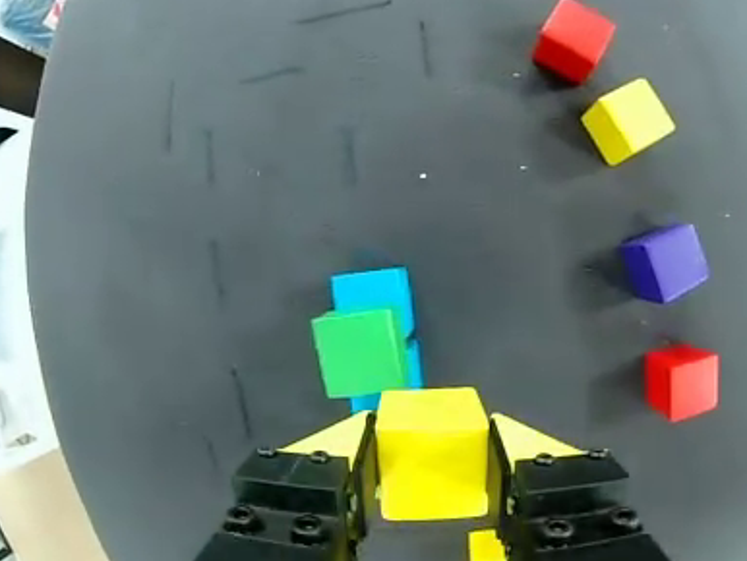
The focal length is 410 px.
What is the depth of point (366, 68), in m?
0.201
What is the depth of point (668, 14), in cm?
19.3
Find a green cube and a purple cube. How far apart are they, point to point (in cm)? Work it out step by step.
Green cube: at (362, 353), depth: about 14.2 cm
Purple cube: at (664, 260), depth: about 16.5 cm
Offset in the image plane: about 13.6 cm
Depth offset = 16.5 - 14.2 = 2.3 cm
Straight-line distance = sqrt(offset in the image plane^2 + depth offset^2) = sqrt(13.6^2 + 2.3^2) = 13.8 cm
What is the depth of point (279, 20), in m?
0.203
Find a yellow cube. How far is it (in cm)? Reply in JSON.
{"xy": [626, 120], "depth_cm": 16.5}
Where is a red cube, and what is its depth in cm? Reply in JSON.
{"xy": [573, 37], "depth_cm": 16.5}
